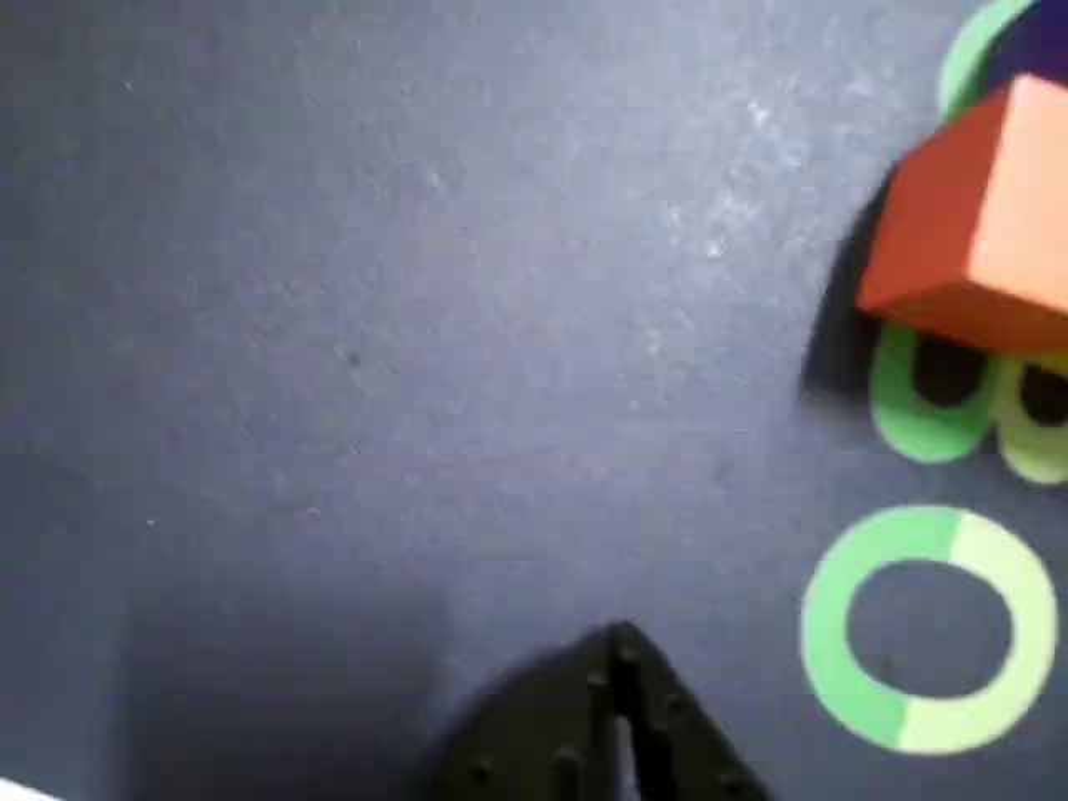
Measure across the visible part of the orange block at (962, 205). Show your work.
True size ≈ 3.4 cm
Opposite edges: (962, 117), (962, 341)
Size in pixels = 341 − 117 = 224 px
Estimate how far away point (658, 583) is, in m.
0.097
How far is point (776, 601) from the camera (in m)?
0.097
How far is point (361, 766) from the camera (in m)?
0.094
